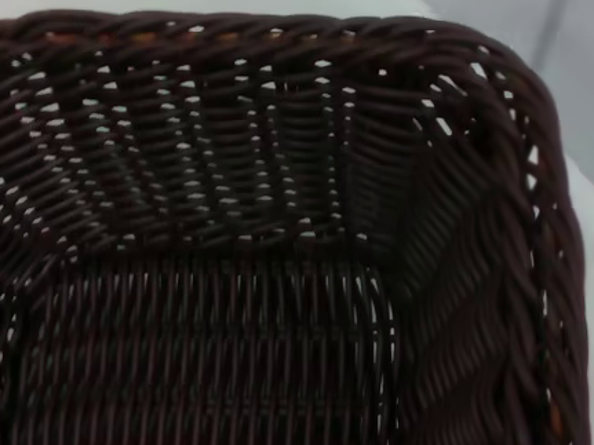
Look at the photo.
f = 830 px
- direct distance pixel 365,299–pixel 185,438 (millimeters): 84
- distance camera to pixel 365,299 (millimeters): 323
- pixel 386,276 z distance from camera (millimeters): 324
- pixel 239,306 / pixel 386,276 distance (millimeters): 58
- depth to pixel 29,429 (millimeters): 302
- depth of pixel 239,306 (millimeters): 323
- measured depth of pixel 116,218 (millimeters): 321
